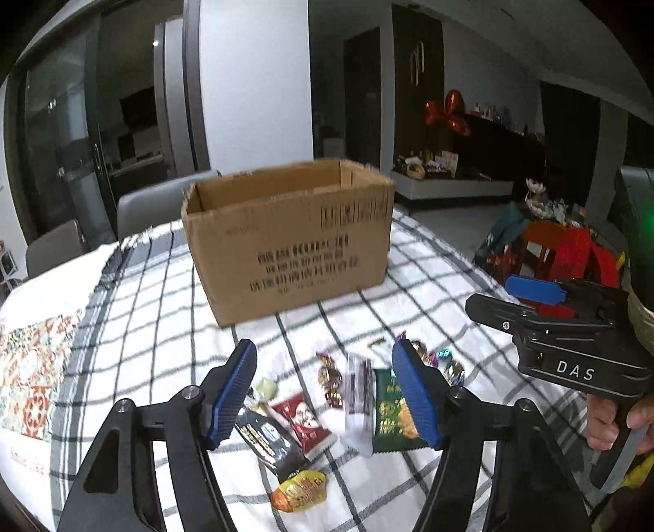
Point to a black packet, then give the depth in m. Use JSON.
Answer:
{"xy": [266, 442], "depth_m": 0.176}

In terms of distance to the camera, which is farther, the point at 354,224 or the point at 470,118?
the point at 470,118

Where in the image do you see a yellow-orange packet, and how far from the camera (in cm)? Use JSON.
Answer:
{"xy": [301, 489], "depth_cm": 13.7}

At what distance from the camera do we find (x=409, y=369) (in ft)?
0.305

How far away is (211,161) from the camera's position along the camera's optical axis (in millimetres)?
1159

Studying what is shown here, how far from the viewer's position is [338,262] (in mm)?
298

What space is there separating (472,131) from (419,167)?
106.5cm

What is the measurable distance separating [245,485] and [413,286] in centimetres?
32.3

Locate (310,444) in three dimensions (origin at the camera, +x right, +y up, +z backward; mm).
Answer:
(-11, -135, -173)

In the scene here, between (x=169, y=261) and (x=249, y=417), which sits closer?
(x=249, y=417)

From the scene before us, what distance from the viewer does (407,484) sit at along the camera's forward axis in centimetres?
14.6

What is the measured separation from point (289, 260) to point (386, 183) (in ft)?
0.451

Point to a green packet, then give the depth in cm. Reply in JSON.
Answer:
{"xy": [388, 409], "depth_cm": 19.8}

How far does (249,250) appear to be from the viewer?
0.802 feet

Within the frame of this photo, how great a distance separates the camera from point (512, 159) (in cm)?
246.8

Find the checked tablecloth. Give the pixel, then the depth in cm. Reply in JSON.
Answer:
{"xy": [429, 266], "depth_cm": 38.7}

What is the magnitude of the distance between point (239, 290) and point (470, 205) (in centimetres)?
319.0

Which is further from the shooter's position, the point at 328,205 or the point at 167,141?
the point at 167,141

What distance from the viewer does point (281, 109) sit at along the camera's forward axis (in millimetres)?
1124

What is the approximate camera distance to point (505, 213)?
1.482 feet

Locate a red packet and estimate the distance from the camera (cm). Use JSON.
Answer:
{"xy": [303, 422], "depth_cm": 18.4}

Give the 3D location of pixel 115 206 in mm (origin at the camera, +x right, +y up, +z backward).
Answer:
(-1311, 451, -1125)

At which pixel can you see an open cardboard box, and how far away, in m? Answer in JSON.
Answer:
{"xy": [286, 237], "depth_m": 0.252}
